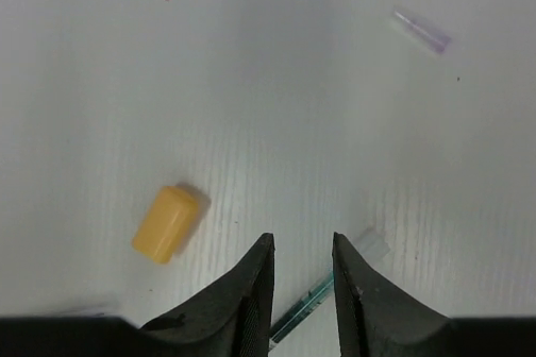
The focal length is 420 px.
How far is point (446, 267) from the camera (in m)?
0.227
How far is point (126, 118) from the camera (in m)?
0.238
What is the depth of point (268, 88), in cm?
23.0
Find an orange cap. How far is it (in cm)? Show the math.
Position in the image: (172, 213)
Endpoints: (148, 256), (185, 191)
Size in pixels = sqrt((185 - 148)^2 + (256 - 191)^2) = 75 px
Real size: about 4.0 cm
Distance = focal length * real size / size in pixels = 420 * 4.0 / 75 = 22.4 cm
